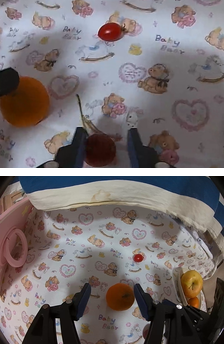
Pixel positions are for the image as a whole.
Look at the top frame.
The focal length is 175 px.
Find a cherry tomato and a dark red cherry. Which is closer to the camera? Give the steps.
Cherry tomato: at (110, 31), depth ~ 19.9 cm
Dark red cherry: at (100, 150), depth ~ 11.2 cm
Compare the depths: 11.2 < 19.9
Answer: dark red cherry
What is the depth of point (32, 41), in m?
0.242
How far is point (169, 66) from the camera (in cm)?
17.5
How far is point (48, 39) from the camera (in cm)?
23.5
